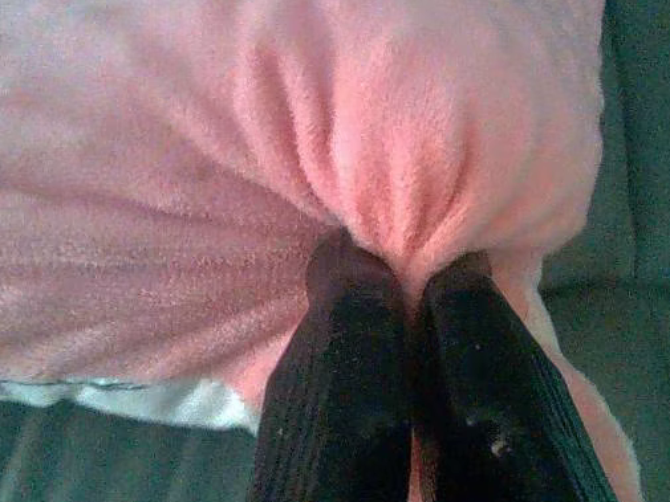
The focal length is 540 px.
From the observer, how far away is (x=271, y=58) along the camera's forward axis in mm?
93

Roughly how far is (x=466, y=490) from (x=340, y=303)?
27mm

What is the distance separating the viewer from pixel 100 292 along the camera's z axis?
105 mm

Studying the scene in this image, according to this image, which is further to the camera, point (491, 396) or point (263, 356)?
point (263, 356)

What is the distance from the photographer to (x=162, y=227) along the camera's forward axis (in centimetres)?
10.4

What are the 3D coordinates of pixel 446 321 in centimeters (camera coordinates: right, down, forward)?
(1.5, 0.9, 7.0)

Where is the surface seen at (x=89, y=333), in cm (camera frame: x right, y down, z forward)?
(-4.7, 1.6, 10.7)

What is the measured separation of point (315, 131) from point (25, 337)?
2.71 inches

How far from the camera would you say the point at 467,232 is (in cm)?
8.1

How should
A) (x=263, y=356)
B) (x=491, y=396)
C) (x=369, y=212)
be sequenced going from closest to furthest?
(x=491, y=396), (x=369, y=212), (x=263, y=356)

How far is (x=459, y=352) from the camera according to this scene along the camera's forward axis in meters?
0.07

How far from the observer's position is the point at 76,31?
0.12 meters

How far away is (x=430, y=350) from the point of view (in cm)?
7.2

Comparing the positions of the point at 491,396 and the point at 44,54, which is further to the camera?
the point at 44,54

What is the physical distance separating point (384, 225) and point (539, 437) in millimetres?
37

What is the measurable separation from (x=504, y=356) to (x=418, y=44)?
49mm

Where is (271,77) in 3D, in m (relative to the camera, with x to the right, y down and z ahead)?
(-0.011, -0.030, 0.093)

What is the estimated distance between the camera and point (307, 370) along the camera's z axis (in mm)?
65

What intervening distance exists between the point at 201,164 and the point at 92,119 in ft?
0.08

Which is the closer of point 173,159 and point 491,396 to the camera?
point 491,396

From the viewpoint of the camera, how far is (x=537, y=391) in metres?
0.06

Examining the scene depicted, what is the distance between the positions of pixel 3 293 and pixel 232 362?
44mm

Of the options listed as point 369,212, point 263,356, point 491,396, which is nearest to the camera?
point 491,396
